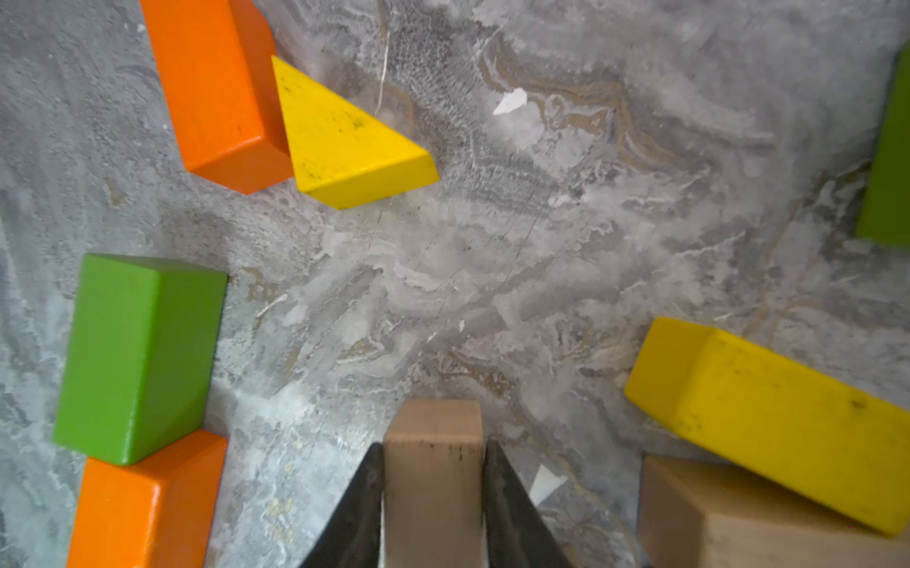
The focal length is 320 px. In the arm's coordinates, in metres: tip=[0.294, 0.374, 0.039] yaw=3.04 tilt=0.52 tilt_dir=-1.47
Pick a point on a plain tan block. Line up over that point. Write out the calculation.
Plain tan block: at (434, 436)
Where the gripper would land: (438, 461)
Error right in the picture ≈ 0.000 m
Error up in the picture ≈ 0.013 m
Picture right, in the arm's axes = (cos(yaw), sin(yaw)) = (cos(3.04), sin(3.04)) = (-0.995, 0.101)
Picture up, in the arm's axes = (-sin(yaw), cos(yaw)) = (-0.101, -0.995)
Move = error right · picture right + error up · picture up = 0.000 · (-0.995, 0.101) + 0.013 · (-0.101, -0.995) = (-0.001, -0.013) m
Goal = tip + move = (0.294, 0.374) + (-0.001, -0.013) = (0.293, 0.361) m
Distance to move = √((-0.001)² + (-0.013)²) = 0.013 m
Already lined up (within 0.02 m)? 0.013 < 0.02, so yes
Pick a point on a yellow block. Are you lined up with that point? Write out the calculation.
Yellow block: at (725, 411)
Where the gripper would land: (438, 461)
Error right in the picture ≈ 0.075 m
Error up in the picture ≈ 0.019 m
Picture right, in the arm's axes = (cos(yaw), sin(yaw)) = (cos(3.04), sin(3.04)) = (-0.995, 0.101)
Picture up, in the arm's axes = (-sin(yaw), cos(yaw)) = (-0.101, -0.995)
Move = error right · picture right + error up · picture up = 0.075 · (-0.995, 0.101) + 0.019 · (-0.101, -0.995) = (-0.077, -0.011) m
Goal = tip + move = (0.294, 0.374) + (-0.077, -0.011) = (0.217, 0.363) m
Distance to move = √((-0.077)² + (-0.011)²) = 0.078 m
Lined up (within 0.02 m)? 0.078 ≥ 0.02, so no
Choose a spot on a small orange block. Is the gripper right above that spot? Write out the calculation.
Small orange block: at (147, 503)
Where the gripper would land: (438, 461)
Error right in the picture ≈ -0.095 m
Error up in the picture ≈ -0.017 m
Picture right, in the arm's axes = (cos(yaw), sin(yaw)) = (cos(3.04), sin(3.04)) = (-0.995, 0.101)
Picture up, in the arm's axes = (-sin(yaw), cos(yaw)) = (-0.101, -0.995)
Move = error right · picture right + error up · picture up = -0.095 · (-0.995, 0.101) + (-0.017) · (-0.101, -0.995) = (0.096, 0.007) m
Goal = tip + move = (0.294, 0.374) + (0.096, 0.007) = (0.390, 0.381) m
Distance to move = √(0.096² + 0.007²) = 0.096 m
Lined up (within 0.02 m)? 0.096 ≥ 0.02, so no
